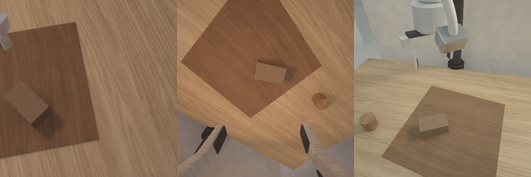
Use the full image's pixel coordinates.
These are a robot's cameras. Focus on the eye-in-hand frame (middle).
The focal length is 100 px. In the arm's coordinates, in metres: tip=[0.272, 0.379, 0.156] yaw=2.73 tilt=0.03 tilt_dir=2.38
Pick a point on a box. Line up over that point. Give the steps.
Box: at (270, 72)
Going straight down, the gripper lands at: (266, 69)
Offset right in the picture ≈ 0.012 m
Offset up in the picture ≈ -0.008 m
Picture right, in the arm's axes = (cos(yaw), sin(yaw)) = (cos(2.73), sin(2.73)) = (-0.916, 0.400)
Picture up, in the arm's axes = (-sin(yaw), cos(yaw)) = (-0.400, -0.916)
Move = offset right * picture right + offset up * picture up = 0.012 * (-0.916, 0.400) + (-0.008) * (-0.400, -0.916) = (-0.008, 0.012) m
New position = tip + move = (0.272, 0.379) + (-0.008, 0.012) = (0.264, 0.391) m
Length of the move = sqrt((-0.008)^2 + 0.012^2) = 0.014 m
Already lined up (within 0.02 m)? 0.014 < 0.02, so yes
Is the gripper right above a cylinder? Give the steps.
Cylinder: at (320, 101)
Going straight down, the gripper lands at: (266, 69)
Offset right in the picture ≈ 0.192 m
Offset up in the picture ≈ -0.123 m
Picture right, in the arm's axes = (cos(yaw), sin(yaw)) = (cos(2.73), sin(2.73)) = (-0.916, 0.400)
Picture up, in the arm's axes = (-sin(yaw), cos(yaw)) = (-0.400, -0.916)
Move = offset right * picture right + offset up * picture up = 0.192 * (-0.916, 0.400) + (-0.123) * (-0.400, -0.916) = (-0.127, 0.189) m
New position = tip + move = (0.272, 0.379) + (-0.127, 0.189) = (0.145, 0.568) m
Length of the move = sqrt((-0.127)^2 + 0.189^2) = 0.228 m
Lined up (within 0.02 m)? 0.228 >= 0.02, so no
